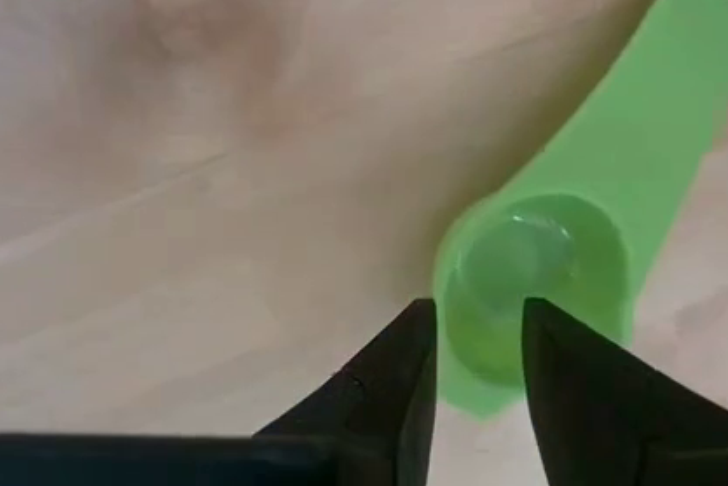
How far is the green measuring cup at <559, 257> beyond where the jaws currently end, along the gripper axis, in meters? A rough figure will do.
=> 0.04 meters
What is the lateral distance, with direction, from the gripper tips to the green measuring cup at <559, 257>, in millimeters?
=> 26 millimeters right
